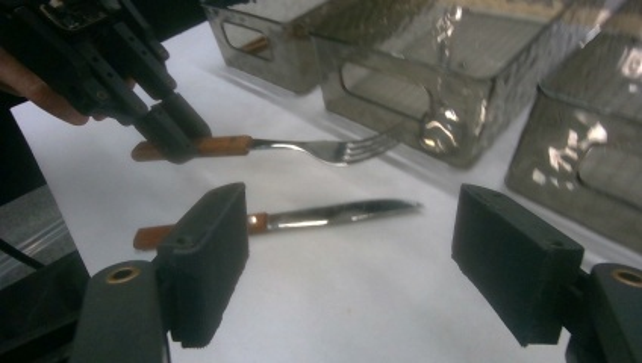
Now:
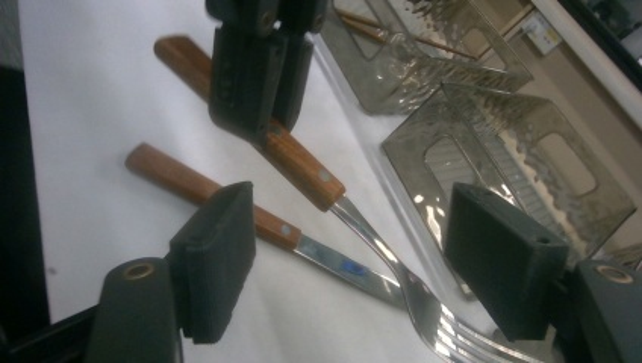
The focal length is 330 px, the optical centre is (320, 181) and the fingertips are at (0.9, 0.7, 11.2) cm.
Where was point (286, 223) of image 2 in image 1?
[253, 214]
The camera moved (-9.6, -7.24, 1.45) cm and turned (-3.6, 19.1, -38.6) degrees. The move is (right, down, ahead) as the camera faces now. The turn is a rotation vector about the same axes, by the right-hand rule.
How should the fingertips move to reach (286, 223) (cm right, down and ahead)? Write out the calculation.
Same point in image 1: (253, 214)
Lens distortion: small
Corrected for the turn = (253, 214) rotated by (3.6, -19.1, 38.6) degrees = (134, 102)
Shift in x = 134 − 286 = -152 px
Pixels from centre = 134 − 320 = -186 px
Depth = (focal length × move right − pixels from centre × move ahead) / shift = (330 × (-9.6) − (-186) × 1.45) / (-152) = (-3168 − (-269.7)) / (-152) = -2898.3 / (-152) = 19.1 cm
Right of the camera = (x − centre x) × depth / focal length = (286 − 320) × 19.1 / 330 = -2.0 cm
Down from the camera = (y − centre y) × depth / focal length = (223 − 181) × 19.1 / 330 = 2.4 cm
Offset = (right, down, depth) − fingertips = (-2.0, 2.4, 19.1) − (0.9, 0.7, 11.2) = (-2.9, 1.7, 7.9) cm
Between the fingers? no
